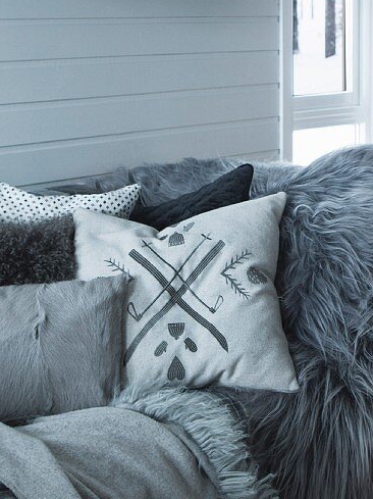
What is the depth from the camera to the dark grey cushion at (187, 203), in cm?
244.5
